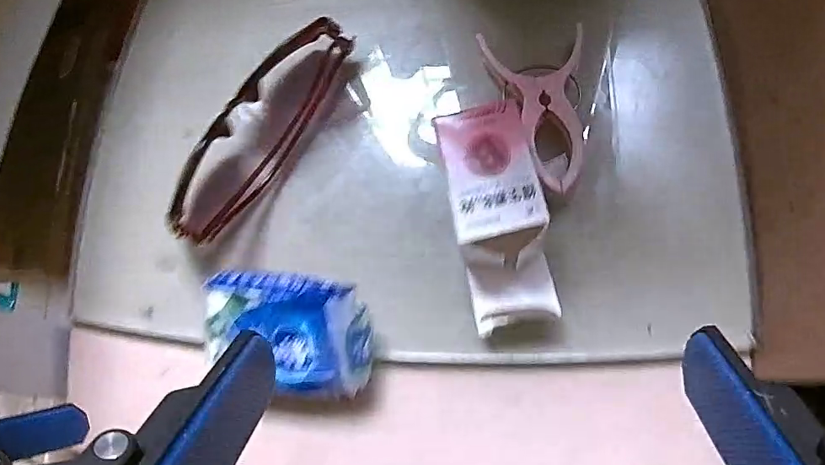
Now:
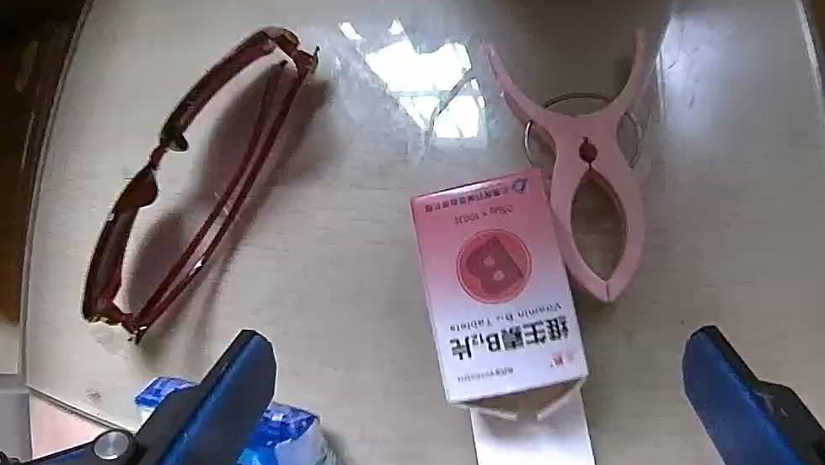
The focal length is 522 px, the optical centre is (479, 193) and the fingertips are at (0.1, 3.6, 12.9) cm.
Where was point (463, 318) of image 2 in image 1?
[468, 187]
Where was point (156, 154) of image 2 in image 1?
[231, 104]
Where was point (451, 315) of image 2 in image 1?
[460, 185]
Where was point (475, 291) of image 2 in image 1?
[476, 169]
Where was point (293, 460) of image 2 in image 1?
[337, 315]
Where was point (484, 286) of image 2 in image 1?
[482, 166]
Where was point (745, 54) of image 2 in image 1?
[660, 43]
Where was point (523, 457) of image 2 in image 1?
[507, 306]
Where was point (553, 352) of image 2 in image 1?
[526, 206]
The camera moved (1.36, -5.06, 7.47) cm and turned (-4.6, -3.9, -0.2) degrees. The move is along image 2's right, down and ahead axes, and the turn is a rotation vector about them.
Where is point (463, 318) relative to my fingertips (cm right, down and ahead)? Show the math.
In image 1: (468, 187)
Lens distortion: small
Corrected for the turn = (468, 187) rotated by (4.6, 3.9, 0.2) degrees = (504, 145)
Parallax in y = 145 - 318 = -173 px
Pixels from centre = 145 - 193 = -48 px
Depth = (focal length * move down - pixels from centre * move ahead) / parallax = (522 * (-5.06) - (-48) * 7.47) / (-173) = (-2641.32 - (-358.56)) / (-173) = -2282.76 / (-173) = 13.2 cm
Right of the camera = (x - centre x) * depth / focal length = (463 - 479) * 13.2 / 522 = -0.4 cm
Down from the camera = (y - centre y) * depth / focal length = (318 - 193) * 13.2 / 522 = 3.2 cm
From the fingertips = (right, down, depth) - fingertips = (-0.4, 3.2, 13.2) - (0.1, 3.6, 12.9) = (-0.5, -0.4, 0.3) cm
Between the fingers? yes
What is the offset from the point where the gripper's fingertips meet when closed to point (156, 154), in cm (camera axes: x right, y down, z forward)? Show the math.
In image 1: (231, 104)
Lens distortion: too large to triangulate
Depth ≈ 17.0 cm
Right of the camera ≈ -12.2 cm
Down from the camera ≈ -1.5 cm
From the fingertips = (right, down, depth) - fingertips = (-12.2, -1.5, 17.0) - (0.1, 3.6, 12.9) = (-12.3, -5.1, 4.1) cm
Between the fingers? no
